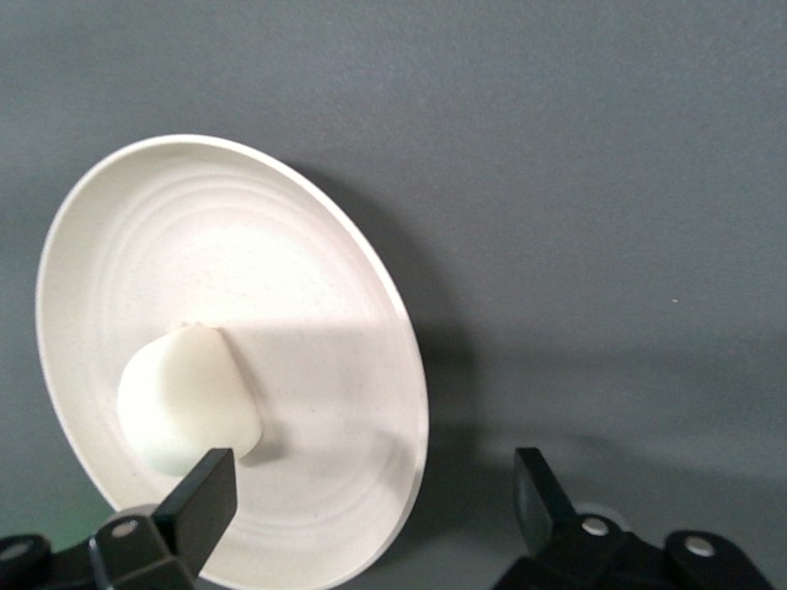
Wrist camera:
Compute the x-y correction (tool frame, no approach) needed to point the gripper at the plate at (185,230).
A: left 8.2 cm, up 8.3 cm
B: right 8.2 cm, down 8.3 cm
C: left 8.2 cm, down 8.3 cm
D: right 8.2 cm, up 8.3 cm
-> A: left 8.2 cm, up 8.3 cm
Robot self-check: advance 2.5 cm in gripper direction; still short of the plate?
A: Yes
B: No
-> A: Yes
